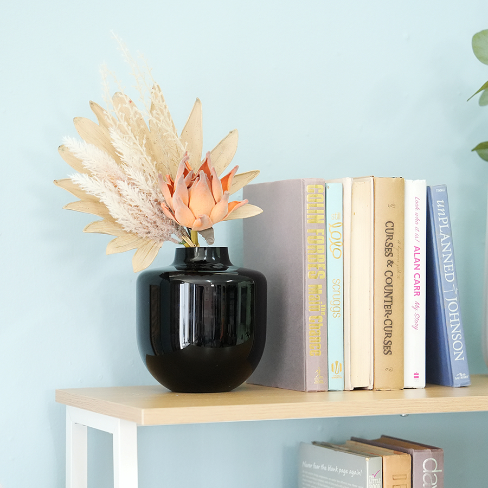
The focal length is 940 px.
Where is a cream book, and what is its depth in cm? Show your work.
Location: (361, 282)
Endpoints: (361, 386), (363, 178)
Apparent size = sqrt((363 - 361)**2 + (386 - 178)**2) = 208 px
Physical size ~ 23.9 cm
Depth = focal length * physical size / apparent size = 940 * 23.9 / 208 = 108.0 cm
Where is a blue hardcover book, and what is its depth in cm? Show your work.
Location: (335, 286)
Endpoints: (333, 182), (336, 389)
Apparent size = sqrt((336 - 333)**2 + (389 - 182)**2) = 207 px
Physical size ~ 23.5 cm
Depth = focal length * physical size / apparent size = 940 * 23.5 / 207 = 106.7 cm
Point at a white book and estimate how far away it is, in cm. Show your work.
Location: (346, 275)
Endpoints: (346, 177), (347, 389)
Apparent size = sqrt((347 - 346)**2 + (389 - 177)**2) = 212 px
Physical size ~ 24.1 cm
Depth = focal length * physical size / apparent size = 940 * 24.1 / 212 = 106.9 cm
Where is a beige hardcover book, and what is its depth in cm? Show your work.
Location: (389, 283)
Endpoints: (387, 389), (389, 179)
Apparent size = sqrt((389 - 387)**2 + (389 - 179)**2) = 210 px
Physical size ~ 24.2 cm
Depth = focal length * physical size / apparent size = 940 * 24.2 / 210 = 108.3 cm
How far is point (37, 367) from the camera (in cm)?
114.6
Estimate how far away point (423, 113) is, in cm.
136.0
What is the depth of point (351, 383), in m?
1.07
